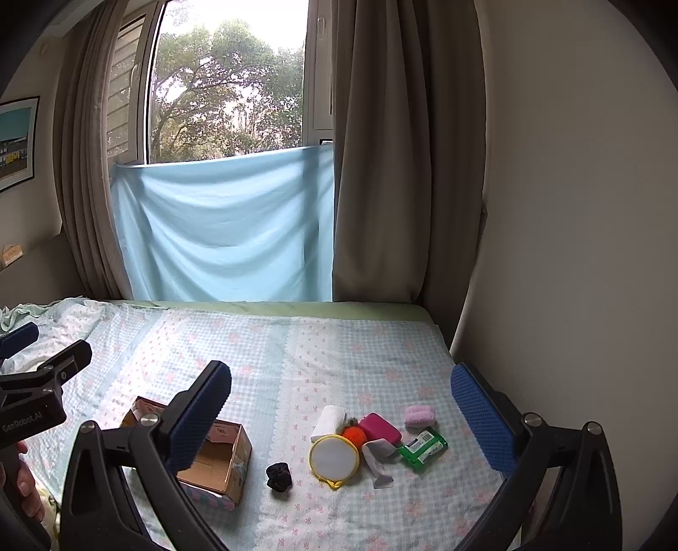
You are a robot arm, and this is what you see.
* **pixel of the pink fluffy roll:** [420, 416]
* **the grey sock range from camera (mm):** 479
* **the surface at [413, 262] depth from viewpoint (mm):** 962
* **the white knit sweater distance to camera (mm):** White knit sweater not found
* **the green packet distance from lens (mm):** 472
